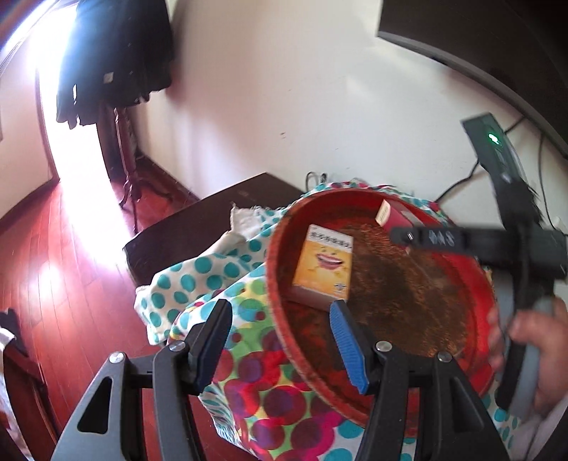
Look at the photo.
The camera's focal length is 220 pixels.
Q: How far does the yellow box at [325, 268] lie from the point of view of this shot? Measure in metres.
A: 0.200
Q: How far does the spot at [310, 242] lie from the point of view of this shot? Measure in metres.
A: 0.220
Q: Is the spot at [207, 329] farther from the camera than the spot at [150, 368], or is it the other way around?
A: spot at [207, 329]
Q: Find the distance between the spot at [310, 242] and the yellow box at [325, 268]. Measure in metres.
A: 0.033
Q: Taking depth into account, what's the distance between the spot at [328, 216] and the spot at [248, 106]? Measure in metres.
A: 0.533
Q: Which one is closer to the lens, the spot at [248, 106] or the spot at [244, 162], in this image?
A: spot at [248, 106]
Q: From the camera's point of view, is the spot at [350, 321] more than 0.05 m away? Reply YES or NO.
A: YES
